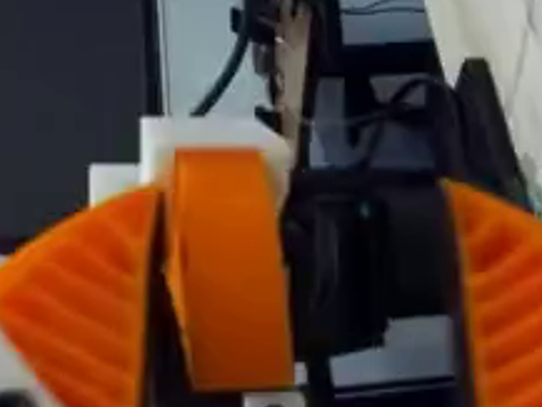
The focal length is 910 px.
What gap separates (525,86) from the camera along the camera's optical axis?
43.7 cm

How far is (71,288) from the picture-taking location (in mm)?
142

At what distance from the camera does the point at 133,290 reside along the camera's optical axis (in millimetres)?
142

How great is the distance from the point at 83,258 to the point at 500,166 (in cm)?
34.2

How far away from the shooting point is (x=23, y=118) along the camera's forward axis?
221.8 centimetres

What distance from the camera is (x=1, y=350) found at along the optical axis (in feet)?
0.42

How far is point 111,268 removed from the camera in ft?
0.48

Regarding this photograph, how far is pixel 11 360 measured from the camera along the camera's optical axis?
0.12 m

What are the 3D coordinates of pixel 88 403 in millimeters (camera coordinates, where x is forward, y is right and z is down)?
(120, -24, 26)

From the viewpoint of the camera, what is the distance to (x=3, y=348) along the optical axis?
127mm

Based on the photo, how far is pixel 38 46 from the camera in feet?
7.48

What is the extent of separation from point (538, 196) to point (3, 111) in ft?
6.43

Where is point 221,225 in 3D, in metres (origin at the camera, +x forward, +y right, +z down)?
(0.194, -0.011, 0.005)

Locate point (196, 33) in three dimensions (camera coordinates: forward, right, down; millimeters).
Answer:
(2488, -205, -466)
